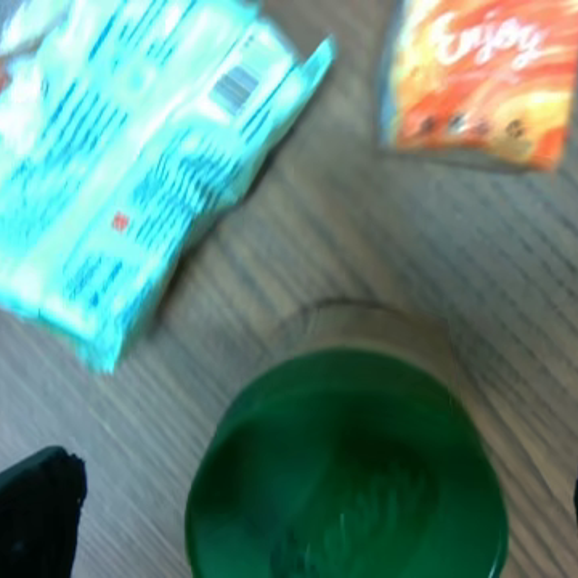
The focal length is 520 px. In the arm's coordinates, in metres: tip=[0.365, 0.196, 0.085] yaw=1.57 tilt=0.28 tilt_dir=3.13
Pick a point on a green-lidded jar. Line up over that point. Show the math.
Green-lidded jar: pixel (347, 484)
Where the gripper would land: (339, 461)
Offset right in the picture ≈ 0.001 m
Offset up in the picture ≈ -0.004 m
Picture right, in the arm's axes = (cos(yaw), sin(yaw)) = (cos(1.57), sin(1.57)) = (0.001, 1.000)
Picture up, in the arm's axes = (-sin(yaw), cos(yaw)) = (-1.000, 0.001)
Move = offset right * picture right + offset up * picture up = 0.001 * (0.001, 1.000) + (-0.004) * (-1.000, 0.001) = (0.004, 0.001) m
Goal = tip + move = (0.365, 0.196) + (0.004, 0.001) = (0.369, 0.197) m
Length of the move = sqrt(0.004^2 + 0.001^2) = 0.004 m
Lined up already (within 0.02 m)? 0.004 < 0.02, so yes
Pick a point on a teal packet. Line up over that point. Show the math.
Teal packet: pixel (114, 150)
Where the gripper would land: (339, 461)
Offset right in the picture ≈ -0.069 m
Offset up in the picture ≈ 0.066 m
Picture right, in the arm's axes = (cos(yaw), sin(yaw)) = (cos(1.57), sin(1.57)) = (0.001, 1.000)
Picture up, in the arm's axes = (-sin(yaw), cos(yaw)) = (-1.000, 0.001)
Move = offset right * picture right + offset up * picture up = -0.069 * (0.001, 1.000) + 0.066 * (-1.000, 0.001) = (-0.066, -0.069) m
Goal = tip + move = (0.365, 0.196) + (-0.066, -0.069) = (0.299, 0.127) m
Length of the move = sqrt((-0.066)^2 + (-0.069)^2) = 0.095 m
Lined up already (within 0.02 m)? 0.095 >= 0.02, so no
